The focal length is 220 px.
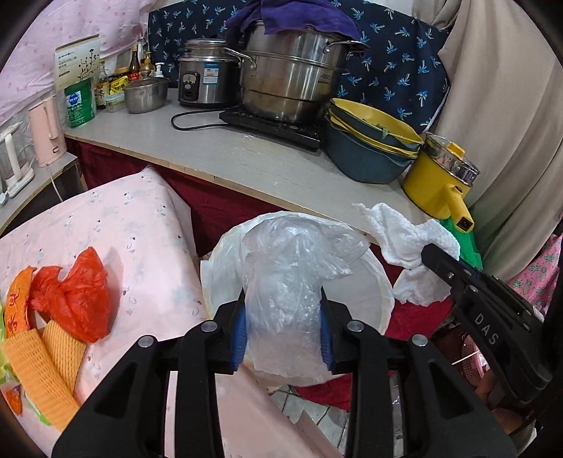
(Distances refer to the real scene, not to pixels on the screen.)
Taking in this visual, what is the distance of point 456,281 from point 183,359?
154mm

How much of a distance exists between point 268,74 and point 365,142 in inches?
10.74

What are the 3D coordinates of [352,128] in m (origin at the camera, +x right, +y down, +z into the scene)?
(0.139, -0.198, 0.381)

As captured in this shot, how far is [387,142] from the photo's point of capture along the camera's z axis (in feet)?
1.164

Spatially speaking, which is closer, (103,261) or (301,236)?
(301,236)

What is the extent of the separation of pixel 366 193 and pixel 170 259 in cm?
38.7

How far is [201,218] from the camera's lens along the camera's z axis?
610 millimetres

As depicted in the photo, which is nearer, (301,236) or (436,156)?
(301,236)

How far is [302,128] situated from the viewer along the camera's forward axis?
50.2 centimetres

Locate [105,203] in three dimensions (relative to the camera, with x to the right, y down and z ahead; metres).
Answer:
(-0.332, -0.047, 0.306)

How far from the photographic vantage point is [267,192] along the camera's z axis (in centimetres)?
35.9

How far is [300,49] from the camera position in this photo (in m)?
0.349

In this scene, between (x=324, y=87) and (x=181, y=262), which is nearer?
(x=181, y=262)

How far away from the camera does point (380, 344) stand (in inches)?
2.55

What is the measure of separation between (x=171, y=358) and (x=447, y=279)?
0.170 metres

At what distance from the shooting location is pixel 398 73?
20.30 inches

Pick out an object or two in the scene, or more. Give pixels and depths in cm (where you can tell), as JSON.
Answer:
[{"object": "pink tabletop", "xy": [140, 225], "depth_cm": 29.1}, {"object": "lined trash bin", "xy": [381, 282], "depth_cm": 28.5}, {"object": "red plastic bag", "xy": [76, 299]}, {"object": "orange plastic bag", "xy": [16, 303]}, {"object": "crumpled clear plastic bag", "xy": [288, 282]}]

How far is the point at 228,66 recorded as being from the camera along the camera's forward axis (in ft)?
1.791
